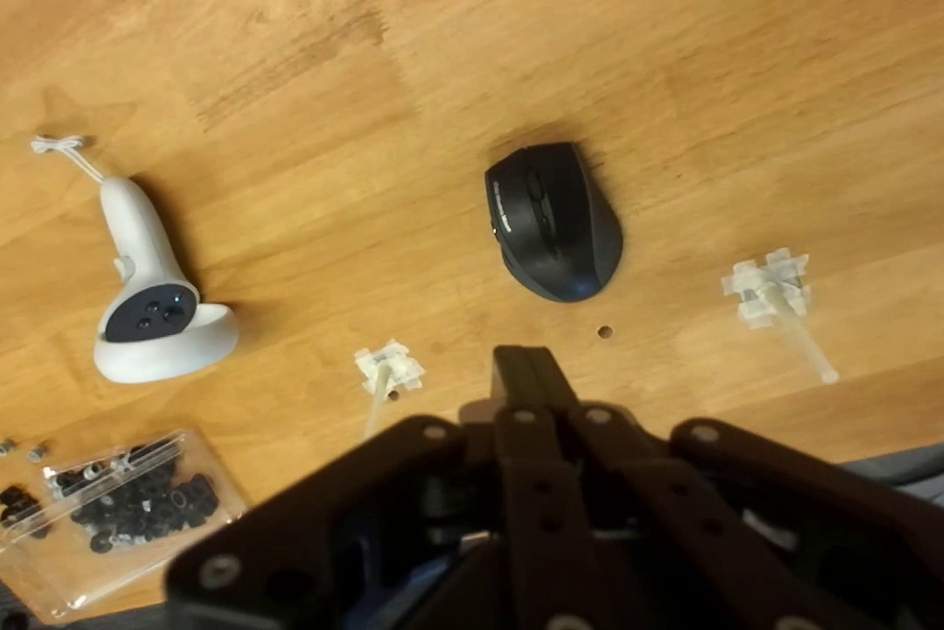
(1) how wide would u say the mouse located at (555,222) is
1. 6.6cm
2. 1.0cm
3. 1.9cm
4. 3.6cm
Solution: 1. 6.6cm
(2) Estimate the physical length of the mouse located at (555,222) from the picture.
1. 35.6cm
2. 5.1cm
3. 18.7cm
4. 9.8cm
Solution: 4. 9.8cm
